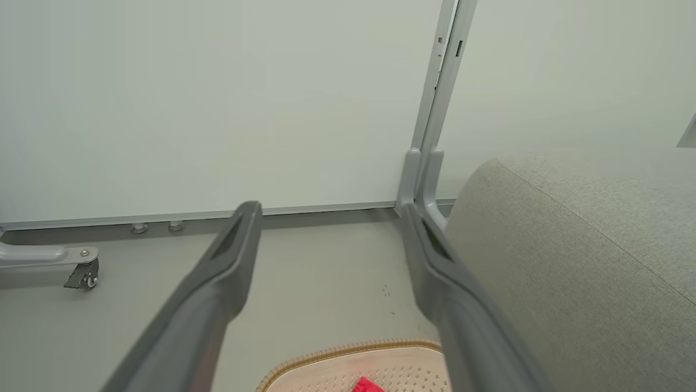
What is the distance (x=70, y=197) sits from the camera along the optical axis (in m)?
0.696

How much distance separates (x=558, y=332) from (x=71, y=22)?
0.904 metres

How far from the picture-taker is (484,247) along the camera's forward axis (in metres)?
0.640

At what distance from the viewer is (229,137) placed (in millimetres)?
742

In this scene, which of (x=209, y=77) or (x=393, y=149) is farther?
(x=393, y=149)

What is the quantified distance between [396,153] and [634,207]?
496mm

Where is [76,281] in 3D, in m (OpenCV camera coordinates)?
(-0.519, 0.165, 0.626)

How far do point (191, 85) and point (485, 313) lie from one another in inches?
28.42

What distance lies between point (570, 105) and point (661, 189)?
52.2 cm

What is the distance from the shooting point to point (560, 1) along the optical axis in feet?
2.686

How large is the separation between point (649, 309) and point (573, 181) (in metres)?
0.222

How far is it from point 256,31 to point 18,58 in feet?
1.380

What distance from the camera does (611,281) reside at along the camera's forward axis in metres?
0.446

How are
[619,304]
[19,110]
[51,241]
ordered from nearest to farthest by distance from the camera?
[619,304] < [19,110] < [51,241]

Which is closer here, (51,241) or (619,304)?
(619,304)

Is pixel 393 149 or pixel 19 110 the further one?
pixel 393 149

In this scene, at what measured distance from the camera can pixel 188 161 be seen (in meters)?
0.740

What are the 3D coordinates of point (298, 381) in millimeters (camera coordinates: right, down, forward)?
(-64, 243, 456)

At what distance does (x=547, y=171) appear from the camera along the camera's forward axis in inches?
23.58

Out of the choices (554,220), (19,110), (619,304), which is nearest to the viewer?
(619,304)

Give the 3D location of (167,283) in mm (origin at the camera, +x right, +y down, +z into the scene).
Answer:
(-379, 186, 712)

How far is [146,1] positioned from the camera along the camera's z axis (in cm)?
57.1

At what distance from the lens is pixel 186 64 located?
2.111 feet
